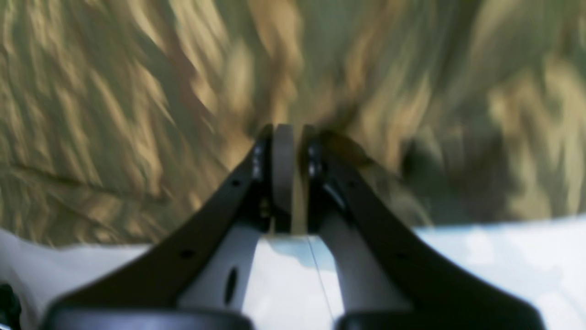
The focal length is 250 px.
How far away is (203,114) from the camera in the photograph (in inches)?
6.92

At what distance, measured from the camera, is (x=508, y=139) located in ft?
0.34

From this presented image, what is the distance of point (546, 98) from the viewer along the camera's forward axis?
9.8 cm

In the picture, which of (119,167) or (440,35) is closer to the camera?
(440,35)

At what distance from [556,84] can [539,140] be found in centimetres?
2.2

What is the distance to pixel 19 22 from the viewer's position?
9.65 inches

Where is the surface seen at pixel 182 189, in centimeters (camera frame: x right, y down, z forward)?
(-8.7, 1.9, 19.6)

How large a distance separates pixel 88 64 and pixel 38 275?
1.141 ft

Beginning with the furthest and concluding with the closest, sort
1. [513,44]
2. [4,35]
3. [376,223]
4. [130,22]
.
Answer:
[4,35], [130,22], [513,44], [376,223]

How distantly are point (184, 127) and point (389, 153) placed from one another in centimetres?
14.4

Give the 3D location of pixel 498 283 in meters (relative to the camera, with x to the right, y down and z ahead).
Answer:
(0.105, 0.061, 0.127)

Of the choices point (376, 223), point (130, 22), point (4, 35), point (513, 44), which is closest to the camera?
point (376, 223)

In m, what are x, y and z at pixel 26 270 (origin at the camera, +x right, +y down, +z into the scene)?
(-0.412, 0.162, 0.378)

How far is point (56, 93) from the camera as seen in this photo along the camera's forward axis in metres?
0.25

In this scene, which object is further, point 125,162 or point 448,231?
point 125,162

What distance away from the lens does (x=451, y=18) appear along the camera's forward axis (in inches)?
4.15

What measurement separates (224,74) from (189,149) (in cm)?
6.2

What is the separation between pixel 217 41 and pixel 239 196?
0.12m

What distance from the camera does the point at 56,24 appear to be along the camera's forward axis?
0.22 m

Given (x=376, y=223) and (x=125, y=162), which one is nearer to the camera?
(x=376, y=223)

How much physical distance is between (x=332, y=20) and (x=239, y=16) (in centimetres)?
5.9

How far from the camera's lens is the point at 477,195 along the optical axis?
0.380ft

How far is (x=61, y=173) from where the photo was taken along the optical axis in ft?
0.90
